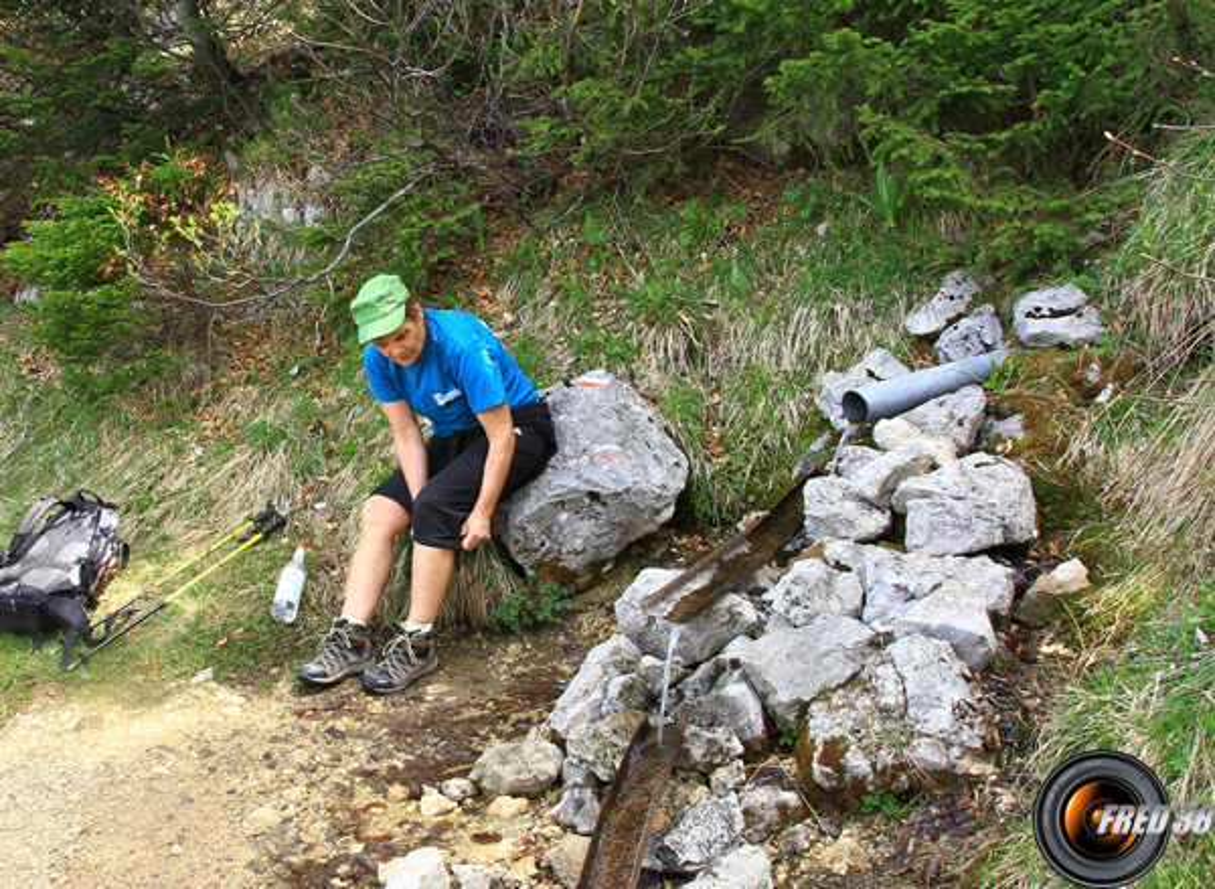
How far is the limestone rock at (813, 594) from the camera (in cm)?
347.1
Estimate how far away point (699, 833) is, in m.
2.80
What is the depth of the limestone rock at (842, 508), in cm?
396.7
